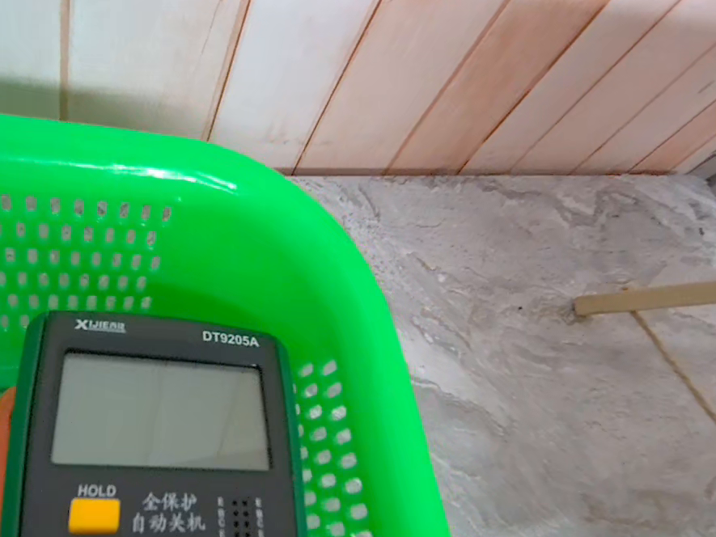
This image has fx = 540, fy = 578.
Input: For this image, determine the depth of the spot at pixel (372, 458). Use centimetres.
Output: 16.6 cm.
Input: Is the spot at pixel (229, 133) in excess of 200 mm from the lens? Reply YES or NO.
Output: YES.
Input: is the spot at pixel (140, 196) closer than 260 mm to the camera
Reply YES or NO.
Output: YES.
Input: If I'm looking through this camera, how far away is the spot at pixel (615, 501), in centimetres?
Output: 33.3 cm.
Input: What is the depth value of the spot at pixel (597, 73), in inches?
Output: 14.8 in.
